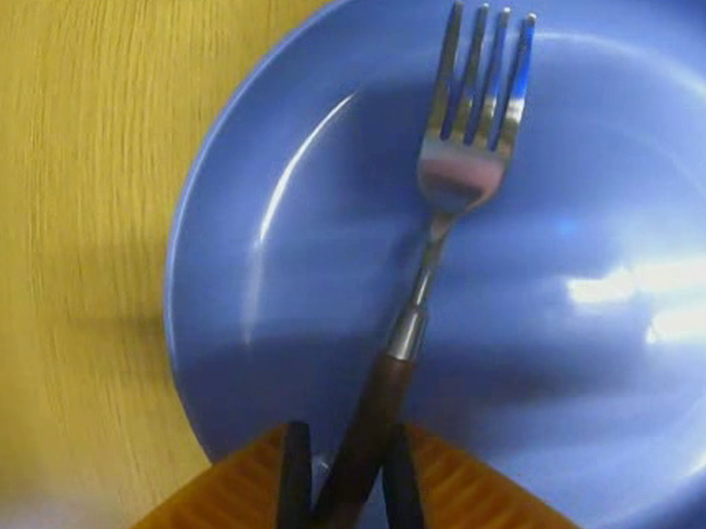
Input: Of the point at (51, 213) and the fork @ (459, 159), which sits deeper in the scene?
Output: The point at (51, 213)
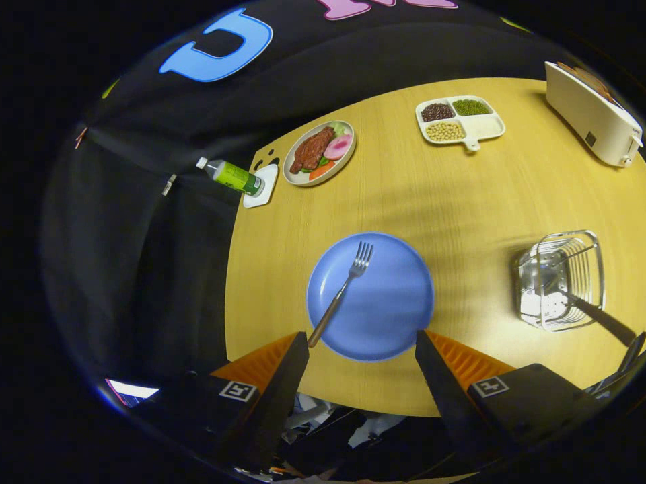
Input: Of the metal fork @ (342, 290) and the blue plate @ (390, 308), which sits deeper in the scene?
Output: The metal fork
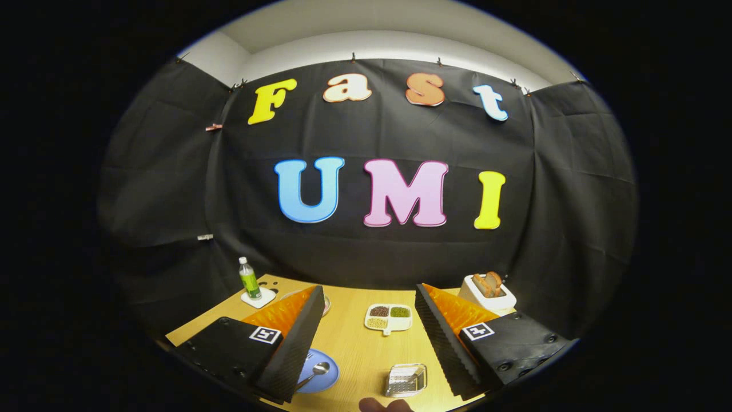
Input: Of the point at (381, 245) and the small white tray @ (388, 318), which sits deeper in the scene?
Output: The point at (381, 245)
